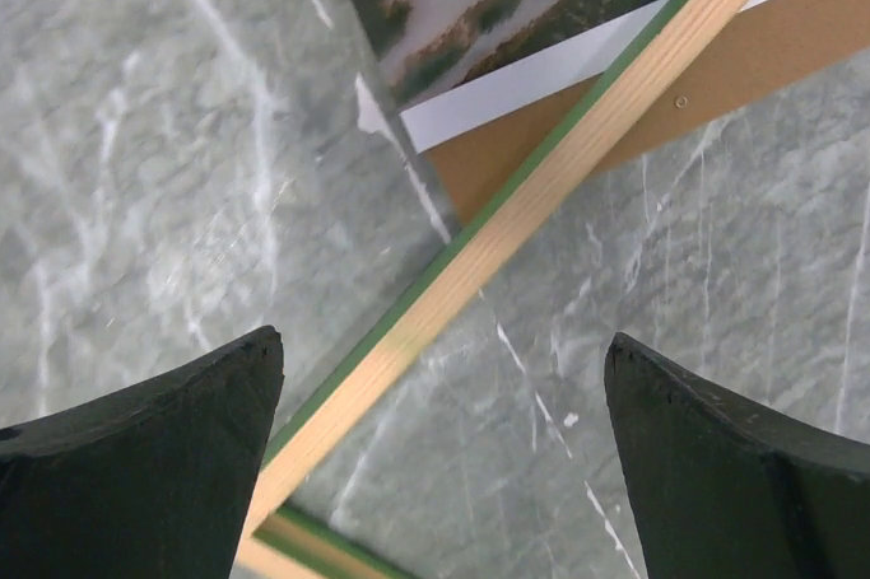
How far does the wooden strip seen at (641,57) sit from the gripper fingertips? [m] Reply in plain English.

Straight-line range from the fingertips to the wooden strip seen at (641,57): 0.12 meters.

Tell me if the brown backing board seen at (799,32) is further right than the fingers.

yes

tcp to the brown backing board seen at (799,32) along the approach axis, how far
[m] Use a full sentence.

Counting only the direction the gripper points, the brown backing board seen at (799,32) is ahead of the jaw tips by 0.13 meters.

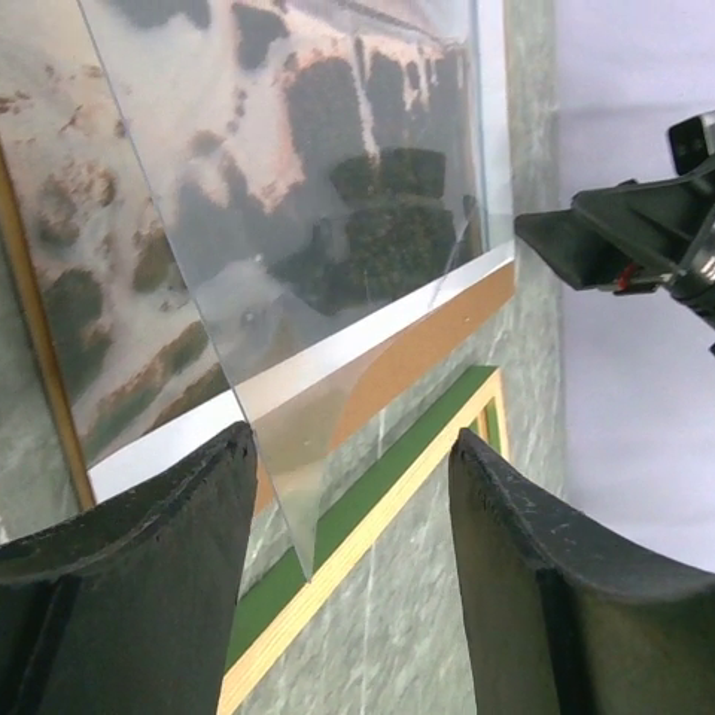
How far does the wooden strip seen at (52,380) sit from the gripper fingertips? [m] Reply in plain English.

Straight-line range from the fingertips to the wooden strip seen at (52,380): 0.09 meters.

